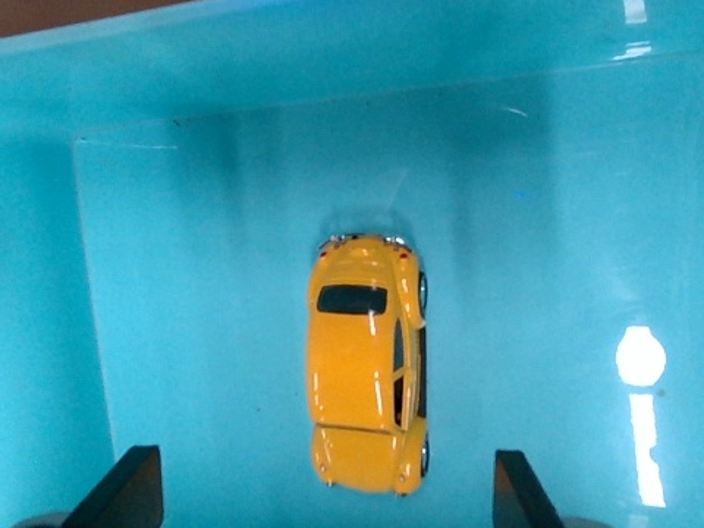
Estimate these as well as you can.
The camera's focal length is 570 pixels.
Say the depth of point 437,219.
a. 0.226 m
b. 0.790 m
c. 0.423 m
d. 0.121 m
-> a.
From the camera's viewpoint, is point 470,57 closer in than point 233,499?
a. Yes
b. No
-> a.
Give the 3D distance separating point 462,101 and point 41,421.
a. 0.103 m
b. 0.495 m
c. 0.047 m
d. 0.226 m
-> d.
